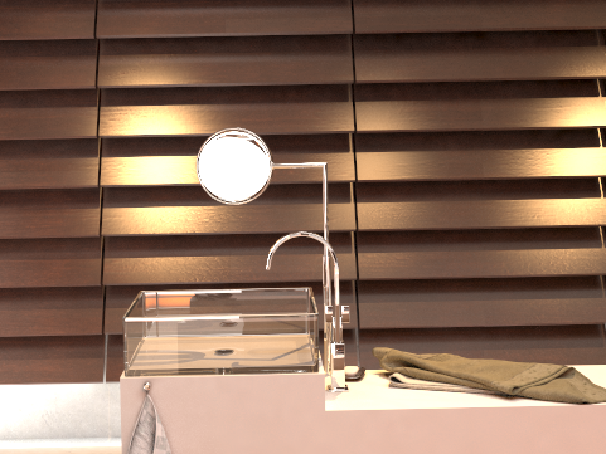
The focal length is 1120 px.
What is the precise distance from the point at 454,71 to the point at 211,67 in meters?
0.93

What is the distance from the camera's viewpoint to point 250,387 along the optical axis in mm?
2349

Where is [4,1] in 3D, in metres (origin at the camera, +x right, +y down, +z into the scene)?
(-1.15, -0.87, 4.23)

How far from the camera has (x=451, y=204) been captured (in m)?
4.34

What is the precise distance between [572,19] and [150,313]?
2335 millimetres

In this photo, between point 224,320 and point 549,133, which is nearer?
point 224,320

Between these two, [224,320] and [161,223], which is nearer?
[224,320]

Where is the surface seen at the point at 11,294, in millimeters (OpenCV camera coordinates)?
(-1135, 264, 4351)

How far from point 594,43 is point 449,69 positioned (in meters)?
0.58

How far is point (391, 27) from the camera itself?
422cm

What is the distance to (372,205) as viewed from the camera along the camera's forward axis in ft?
14.2

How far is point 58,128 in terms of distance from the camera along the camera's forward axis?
4.22m

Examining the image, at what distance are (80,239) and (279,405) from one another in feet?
7.15

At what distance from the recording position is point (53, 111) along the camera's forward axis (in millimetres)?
4253

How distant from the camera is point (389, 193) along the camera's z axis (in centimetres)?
436

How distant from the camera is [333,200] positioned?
4337 mm

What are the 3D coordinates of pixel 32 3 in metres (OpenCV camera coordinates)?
(-1.04, -0.86, 4.23)

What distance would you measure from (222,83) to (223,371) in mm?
2052

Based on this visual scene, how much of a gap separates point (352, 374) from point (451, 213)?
1811mm

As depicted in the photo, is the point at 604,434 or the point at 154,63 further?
the point at 154,63

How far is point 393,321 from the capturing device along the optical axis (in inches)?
171
